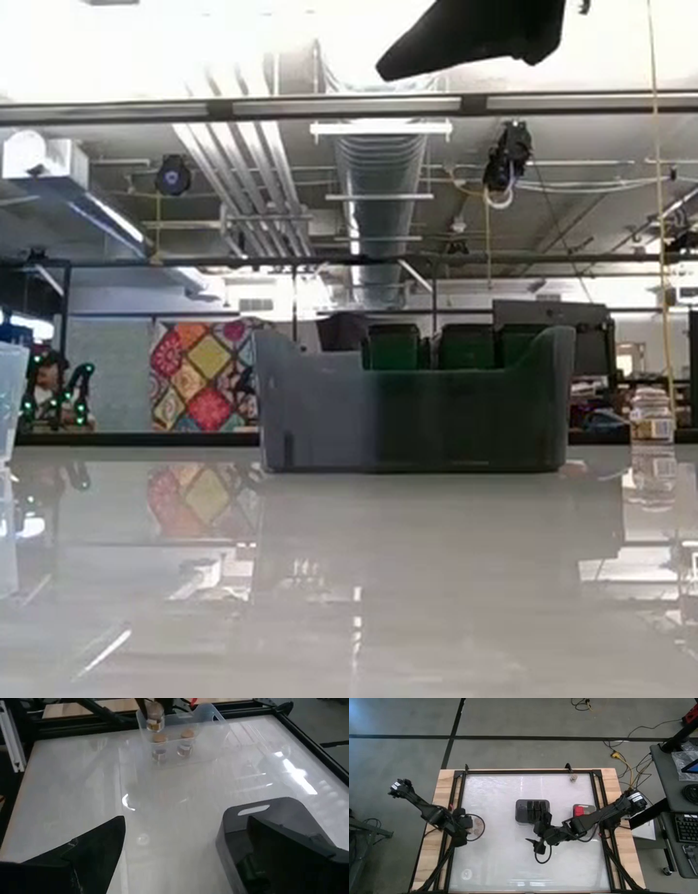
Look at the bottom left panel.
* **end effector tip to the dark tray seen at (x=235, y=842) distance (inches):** 9.3
